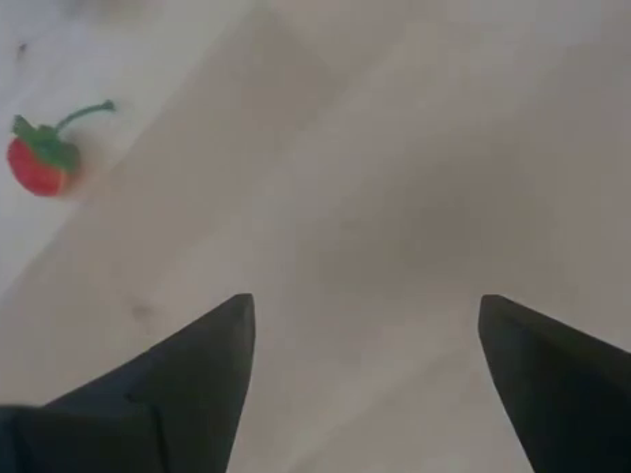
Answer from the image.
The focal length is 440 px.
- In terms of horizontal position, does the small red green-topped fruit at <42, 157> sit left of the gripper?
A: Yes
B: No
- A
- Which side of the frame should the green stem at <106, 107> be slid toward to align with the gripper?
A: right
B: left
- A
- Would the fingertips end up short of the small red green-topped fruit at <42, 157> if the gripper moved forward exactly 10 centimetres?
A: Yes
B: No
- B
